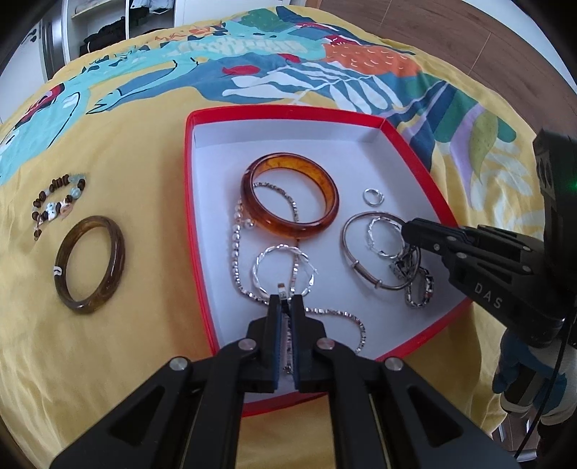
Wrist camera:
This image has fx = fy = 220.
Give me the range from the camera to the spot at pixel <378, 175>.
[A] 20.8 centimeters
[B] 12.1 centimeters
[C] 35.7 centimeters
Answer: [A] 20.8 centimeters
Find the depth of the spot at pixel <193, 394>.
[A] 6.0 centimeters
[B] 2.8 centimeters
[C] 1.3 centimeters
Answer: [A] 6.0 centimeters
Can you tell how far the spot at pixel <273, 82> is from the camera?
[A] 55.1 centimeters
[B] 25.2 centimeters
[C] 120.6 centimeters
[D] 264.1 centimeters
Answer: [B] 25.2 centimeters
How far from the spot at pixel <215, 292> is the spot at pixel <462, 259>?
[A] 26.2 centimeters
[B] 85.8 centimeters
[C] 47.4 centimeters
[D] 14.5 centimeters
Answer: [D] 14.5 centimeters
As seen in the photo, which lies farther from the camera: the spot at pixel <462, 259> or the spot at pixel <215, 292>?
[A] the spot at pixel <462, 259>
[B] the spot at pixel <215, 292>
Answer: [B] the spot at pixel <215, 292>
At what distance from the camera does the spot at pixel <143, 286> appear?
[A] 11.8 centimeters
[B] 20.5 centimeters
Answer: [A] 11.8 centimeters
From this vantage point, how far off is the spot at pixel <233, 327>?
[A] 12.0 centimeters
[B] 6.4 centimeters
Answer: [A] 12.0 centimeters
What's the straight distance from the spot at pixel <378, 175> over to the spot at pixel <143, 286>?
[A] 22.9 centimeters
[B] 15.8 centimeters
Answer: [A] 22.9 centimeters
